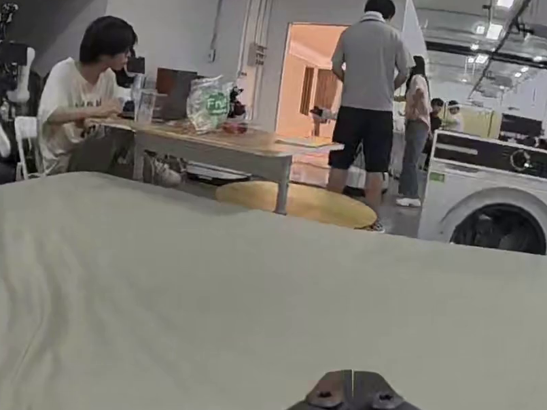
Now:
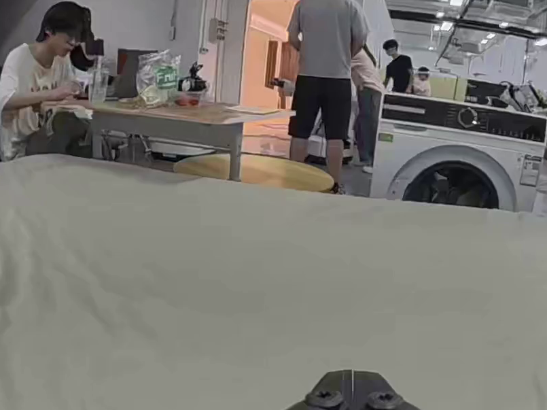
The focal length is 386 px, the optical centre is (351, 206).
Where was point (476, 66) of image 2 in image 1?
[510, 100]
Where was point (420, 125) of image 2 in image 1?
[473, 166]
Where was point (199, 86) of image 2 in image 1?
[238, 110]
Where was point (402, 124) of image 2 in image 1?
[454, 164]
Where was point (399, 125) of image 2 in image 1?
[451, 165]
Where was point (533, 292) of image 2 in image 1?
out of view
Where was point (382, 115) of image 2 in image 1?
[435, 154]
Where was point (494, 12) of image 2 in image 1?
[529, 46]
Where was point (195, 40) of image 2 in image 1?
[234, 63]
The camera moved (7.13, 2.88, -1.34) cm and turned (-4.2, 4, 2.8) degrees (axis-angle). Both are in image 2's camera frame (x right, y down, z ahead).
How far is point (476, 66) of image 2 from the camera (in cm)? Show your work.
Same point in image 1: (510, 100)
Lens distortion: too large to triangulate
Depth by eye ~ 723.9 cm
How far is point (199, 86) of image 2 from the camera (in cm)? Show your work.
Same point in image 1: (238, 110)
Lens distortion: too large to triangulate
Depth by eye ~ 354.8 cm
